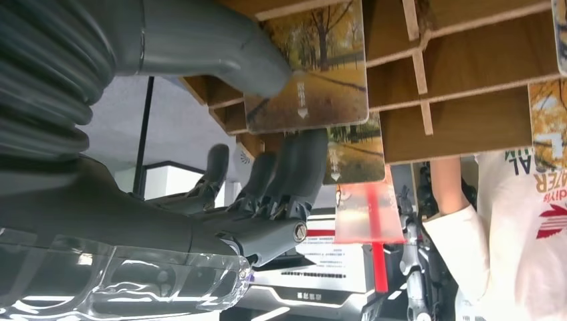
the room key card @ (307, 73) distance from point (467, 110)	8 cm.
